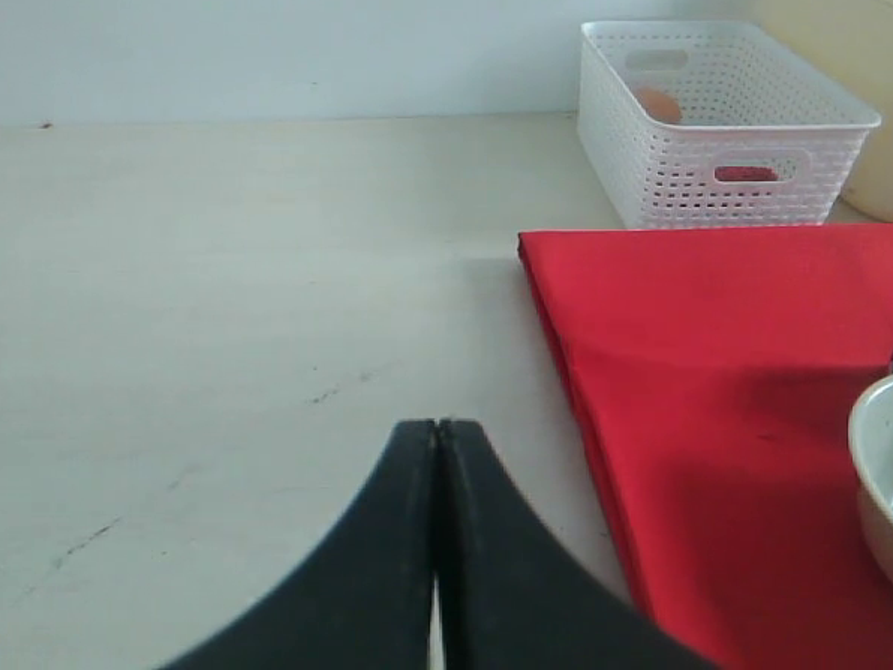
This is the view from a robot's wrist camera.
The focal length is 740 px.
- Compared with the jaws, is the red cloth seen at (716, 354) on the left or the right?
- Right.
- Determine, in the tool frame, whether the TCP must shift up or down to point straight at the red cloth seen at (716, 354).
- Down.
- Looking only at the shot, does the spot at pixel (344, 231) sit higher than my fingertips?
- Yes.
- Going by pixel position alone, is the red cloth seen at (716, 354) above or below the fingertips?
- Above.
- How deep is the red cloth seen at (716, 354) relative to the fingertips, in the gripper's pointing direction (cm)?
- About 25.1cm.
